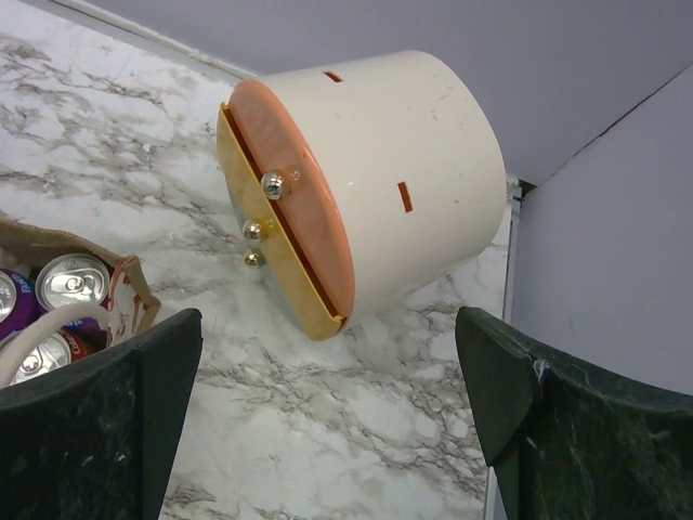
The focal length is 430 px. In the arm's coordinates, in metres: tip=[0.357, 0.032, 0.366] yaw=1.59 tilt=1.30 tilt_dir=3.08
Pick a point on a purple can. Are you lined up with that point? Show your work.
Purple can: at (17, 297)
Going straight down, the gripper lands at: (252, 406)
Error right in the picture ≈ -0.196 m
Error up in the picture ≈ 0.068 m
Picture right, in the arm's axes = (cos(yaw), sin(yaw)) = (cos(1.59), sin(1.59)) = (-0.019, 1.000)
Picture up, in the arm's axes = (-sin(yaw), cos(yaw)) = (-1.000, -0.019)
Move = error right × picture right + error up × picture up = -0.196 × (-0.019, 1.000) + 0.068 × (-1.000, -0.019) = (-0.064, -0.197) m
Target = tip + move = (0.357, 0.032) + (-0.064, -0.197) = (0.293, -0.165) m
Length of the move = √((-0.064)² + (-0.197)²) = 0.207 m
Lined up (within 0.02 m)? 0.207 ≥ 0.02, so no
